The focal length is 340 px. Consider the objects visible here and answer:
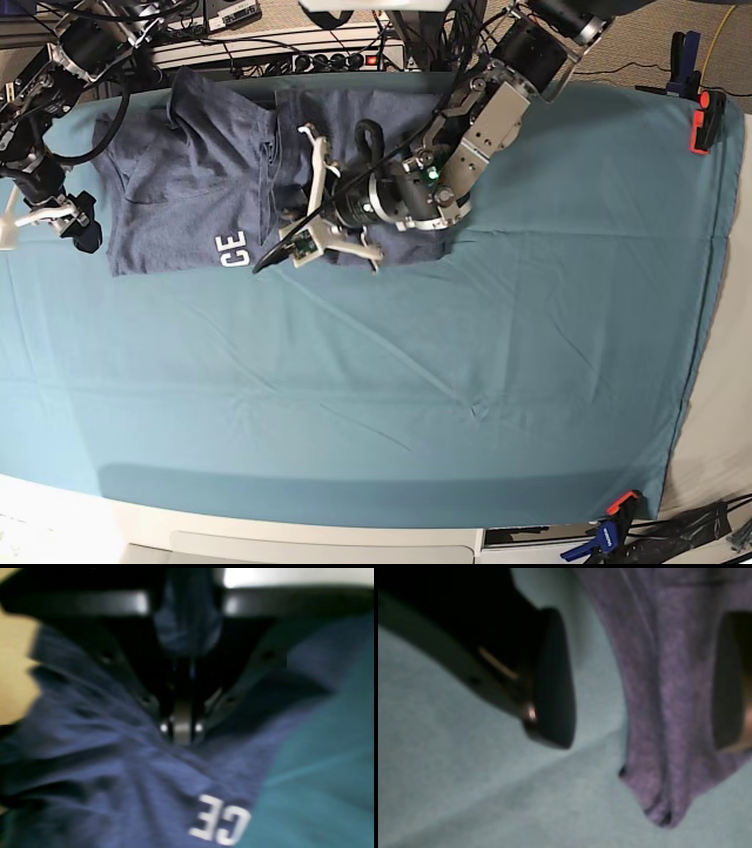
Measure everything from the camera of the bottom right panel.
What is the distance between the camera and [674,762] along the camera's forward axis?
0.540ft

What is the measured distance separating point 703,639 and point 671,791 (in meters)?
0.079

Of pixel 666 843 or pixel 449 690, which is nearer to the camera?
pixel 449 690

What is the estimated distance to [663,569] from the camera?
0.155 meters

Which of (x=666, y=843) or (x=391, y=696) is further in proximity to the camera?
(x=666, y=843)

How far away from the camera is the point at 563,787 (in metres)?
0.169

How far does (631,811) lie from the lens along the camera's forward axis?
0.181 m

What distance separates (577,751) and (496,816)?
0.144 feet

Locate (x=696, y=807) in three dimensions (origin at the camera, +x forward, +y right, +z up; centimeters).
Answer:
(19.2, 7.5, -5.9)

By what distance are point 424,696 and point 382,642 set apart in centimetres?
2.4

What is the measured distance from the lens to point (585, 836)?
17.5 centimetres

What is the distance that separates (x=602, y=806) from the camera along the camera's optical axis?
176 millimetres

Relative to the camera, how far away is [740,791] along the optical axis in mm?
199

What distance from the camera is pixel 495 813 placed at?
0.163 meters

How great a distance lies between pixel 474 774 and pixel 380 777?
1.23 inches

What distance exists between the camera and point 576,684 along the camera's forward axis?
0.540 ft

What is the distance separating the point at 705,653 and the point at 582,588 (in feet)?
0.218

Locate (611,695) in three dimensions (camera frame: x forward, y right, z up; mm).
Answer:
(170, 22, 6)

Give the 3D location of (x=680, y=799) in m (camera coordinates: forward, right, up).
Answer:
(0.169, 0.058, -0.047)

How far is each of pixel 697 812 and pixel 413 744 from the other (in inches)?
5.77
